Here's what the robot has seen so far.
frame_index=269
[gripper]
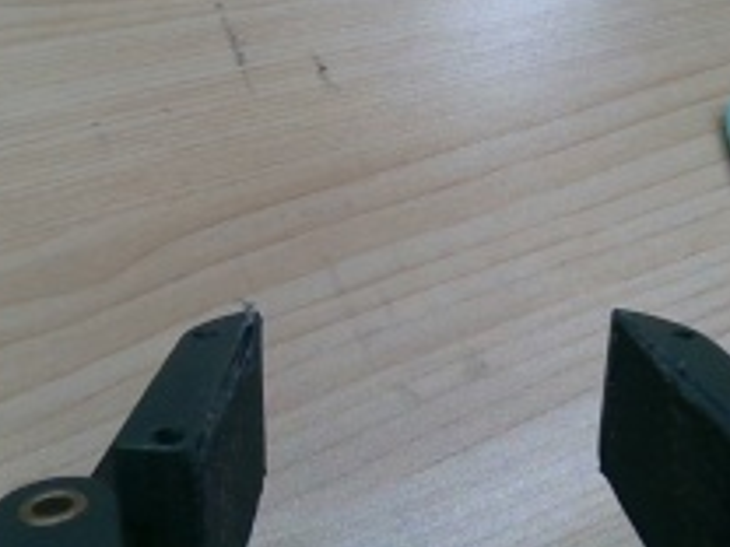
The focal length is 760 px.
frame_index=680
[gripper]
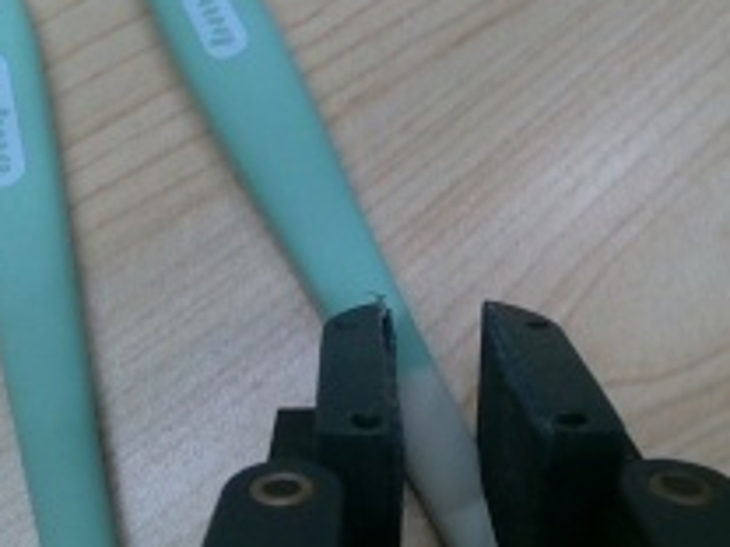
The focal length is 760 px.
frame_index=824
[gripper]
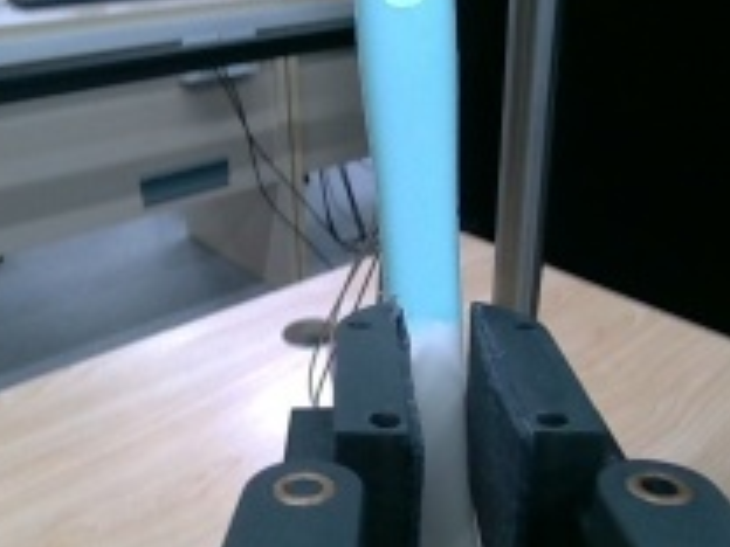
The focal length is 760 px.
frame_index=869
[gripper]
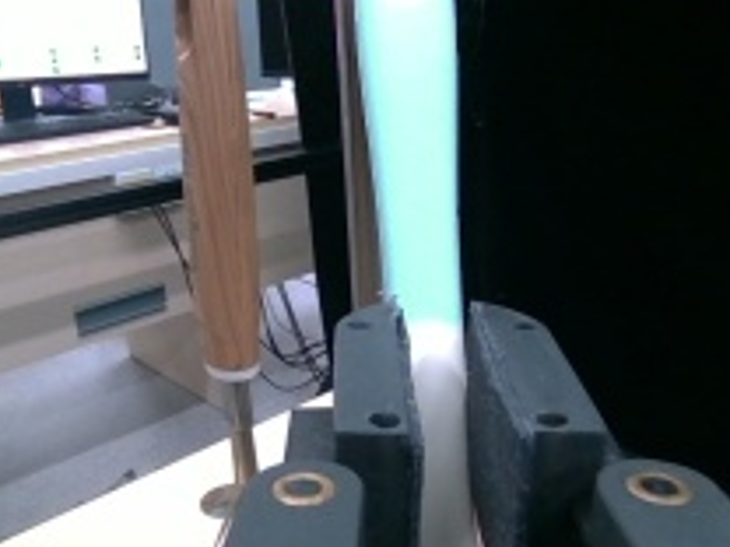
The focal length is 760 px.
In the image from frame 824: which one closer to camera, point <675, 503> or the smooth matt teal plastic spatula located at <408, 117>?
point <675, 503>
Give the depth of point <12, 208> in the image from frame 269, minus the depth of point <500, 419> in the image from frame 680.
10.3 centimeters
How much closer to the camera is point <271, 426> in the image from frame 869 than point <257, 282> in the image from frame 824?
129.4 centimeters
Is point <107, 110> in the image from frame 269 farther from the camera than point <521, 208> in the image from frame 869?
no
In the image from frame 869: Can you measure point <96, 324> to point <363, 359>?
162.0 centimeters
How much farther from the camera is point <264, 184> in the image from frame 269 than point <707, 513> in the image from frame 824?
13.1 centimeters
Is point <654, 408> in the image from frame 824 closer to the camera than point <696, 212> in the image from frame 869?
yes
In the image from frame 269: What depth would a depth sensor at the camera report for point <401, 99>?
21.5 centimeters
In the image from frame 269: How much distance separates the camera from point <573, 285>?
18.1 centimeters
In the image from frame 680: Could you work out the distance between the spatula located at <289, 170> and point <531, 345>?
5.3 centimeters
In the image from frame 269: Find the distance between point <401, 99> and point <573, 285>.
7.3 centimeters
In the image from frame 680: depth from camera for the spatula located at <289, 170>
12.2 centimeters
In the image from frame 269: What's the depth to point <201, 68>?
21.9 centimeters
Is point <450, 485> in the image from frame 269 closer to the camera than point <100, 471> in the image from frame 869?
yes
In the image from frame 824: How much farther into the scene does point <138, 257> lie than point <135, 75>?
97.6 centimeters
